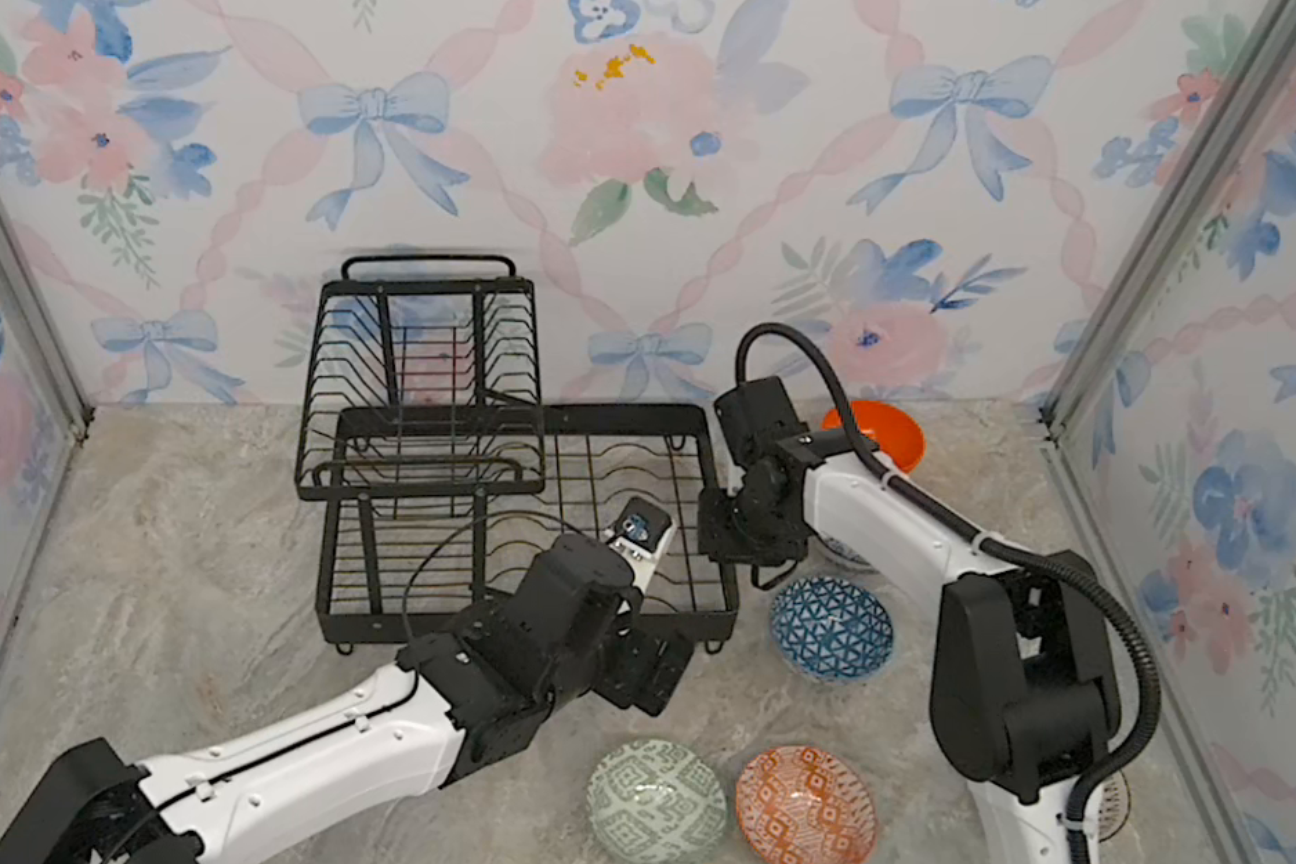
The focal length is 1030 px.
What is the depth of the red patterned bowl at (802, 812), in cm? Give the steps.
True size ≈ 10.8 cm
Edge pixels: (757, 856), (846, 767)
Size in pixels = √((846 − 757)² + (856 − 767)²) = 126 px
Distance from the camera = focal length × true size ÷ size in pixels = 1030 × 10.8 ÷ 126 = 88.3 cm
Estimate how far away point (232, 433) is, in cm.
120.6
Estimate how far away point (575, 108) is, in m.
0.974
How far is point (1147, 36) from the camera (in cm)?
91.4
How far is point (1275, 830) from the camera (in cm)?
92.6
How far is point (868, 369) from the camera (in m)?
1.211
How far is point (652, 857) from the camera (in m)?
0.878
